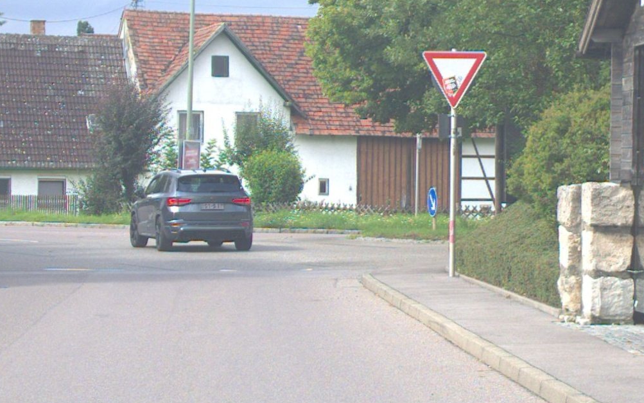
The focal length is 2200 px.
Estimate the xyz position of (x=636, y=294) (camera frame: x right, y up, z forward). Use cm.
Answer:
(290, -86, 2033)

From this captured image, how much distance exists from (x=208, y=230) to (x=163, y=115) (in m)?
27.5

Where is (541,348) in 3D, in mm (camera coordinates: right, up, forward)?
(1759, -1172, 17639)

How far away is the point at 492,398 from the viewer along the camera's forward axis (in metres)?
15.1

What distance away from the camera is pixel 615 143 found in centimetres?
2278

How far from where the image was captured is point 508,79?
30397 millimetres

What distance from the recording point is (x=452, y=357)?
1835cm

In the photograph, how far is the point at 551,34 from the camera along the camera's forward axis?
29.5 metres

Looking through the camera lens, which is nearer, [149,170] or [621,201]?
[621,201]

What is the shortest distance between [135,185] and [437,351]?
5083 centimetres

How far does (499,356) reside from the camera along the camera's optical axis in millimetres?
17903

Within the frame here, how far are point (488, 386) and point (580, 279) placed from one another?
522 centimetres

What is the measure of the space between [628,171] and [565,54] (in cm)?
738

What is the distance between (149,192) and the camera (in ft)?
228

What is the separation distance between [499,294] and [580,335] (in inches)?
252

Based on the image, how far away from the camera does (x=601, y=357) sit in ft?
54.8

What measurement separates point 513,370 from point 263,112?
2211 inches

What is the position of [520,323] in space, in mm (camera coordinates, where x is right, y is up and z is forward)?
(1863, -1138, 20677)

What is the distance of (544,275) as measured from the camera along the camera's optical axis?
23.9 m
